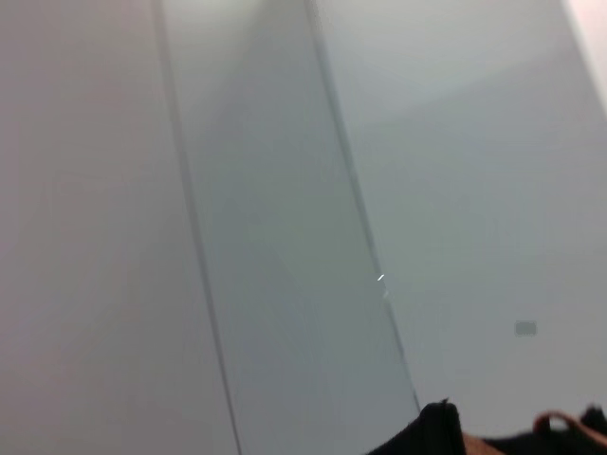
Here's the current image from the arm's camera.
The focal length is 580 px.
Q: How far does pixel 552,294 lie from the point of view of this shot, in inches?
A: 31.3 inches or so.
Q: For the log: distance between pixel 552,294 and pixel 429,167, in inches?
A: Somewhere around 9.7 inches.
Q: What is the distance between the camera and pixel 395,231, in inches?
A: It's roughly 33.4 inches from the lens.
